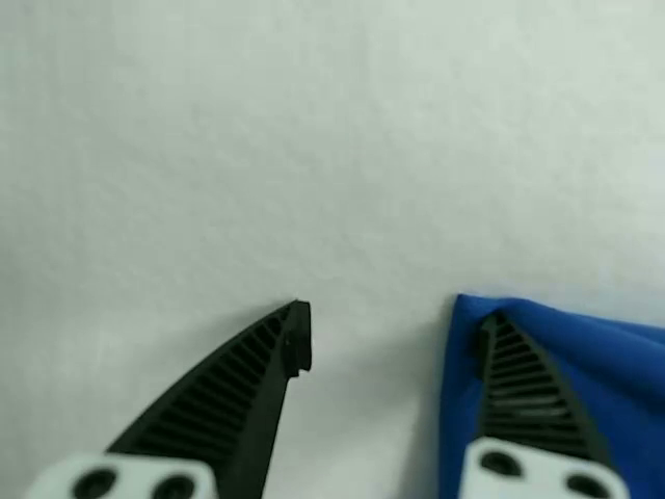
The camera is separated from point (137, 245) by thirteen centimetres.
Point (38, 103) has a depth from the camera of twelve centimetres.
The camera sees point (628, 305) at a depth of fourteen centimetres.
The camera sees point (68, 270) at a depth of thirteen centimetres.
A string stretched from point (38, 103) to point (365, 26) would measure nine centimetres.
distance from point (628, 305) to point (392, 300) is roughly seven centimetres
